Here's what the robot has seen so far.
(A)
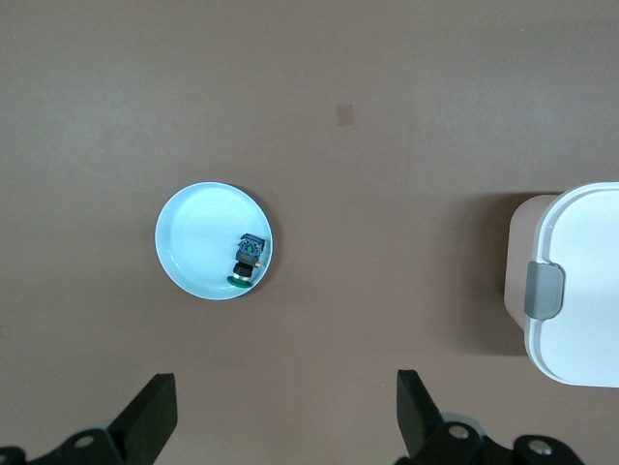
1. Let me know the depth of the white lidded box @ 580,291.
41.4 cm
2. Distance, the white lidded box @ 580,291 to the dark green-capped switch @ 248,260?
42.4 cm
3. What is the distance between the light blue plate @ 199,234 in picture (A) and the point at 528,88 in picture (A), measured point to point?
52.6 cm
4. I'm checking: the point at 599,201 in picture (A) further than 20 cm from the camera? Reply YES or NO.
YES
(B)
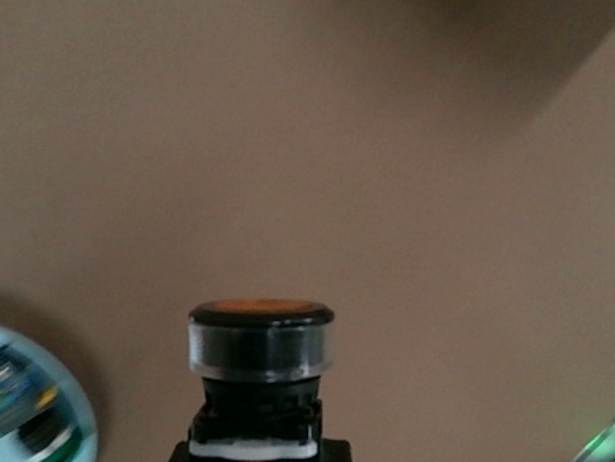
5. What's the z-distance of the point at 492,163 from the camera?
41.9 cm
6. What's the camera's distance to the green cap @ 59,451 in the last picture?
36.8 cm
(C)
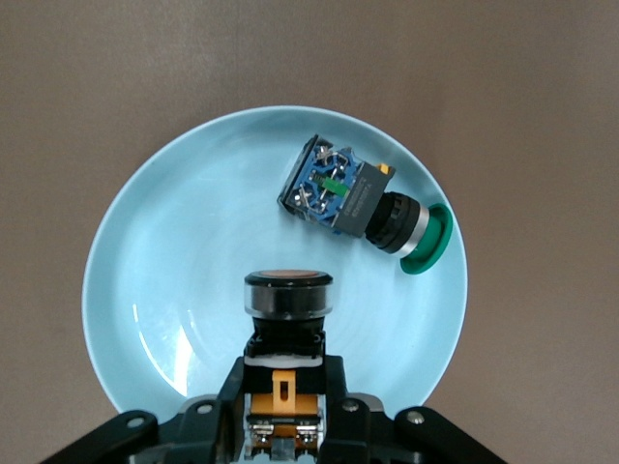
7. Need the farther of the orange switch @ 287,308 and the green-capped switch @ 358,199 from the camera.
The green-capped switch
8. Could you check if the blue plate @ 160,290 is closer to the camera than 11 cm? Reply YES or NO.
NO
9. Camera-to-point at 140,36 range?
16.7 cm
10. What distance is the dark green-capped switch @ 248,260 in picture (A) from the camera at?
56.7 cm
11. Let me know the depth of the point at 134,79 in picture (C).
16.9 cm
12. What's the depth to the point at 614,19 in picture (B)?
41.0 cm
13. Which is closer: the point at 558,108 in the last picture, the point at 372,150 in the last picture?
The point at 372,150 in the last picture
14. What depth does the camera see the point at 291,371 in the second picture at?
13.3 cm
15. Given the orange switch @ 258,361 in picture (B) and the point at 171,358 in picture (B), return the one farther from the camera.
The point at 171,358 in picture (B)
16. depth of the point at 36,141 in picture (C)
16.4 cm
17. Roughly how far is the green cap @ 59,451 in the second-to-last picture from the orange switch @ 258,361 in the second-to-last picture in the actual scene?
29.5 cm
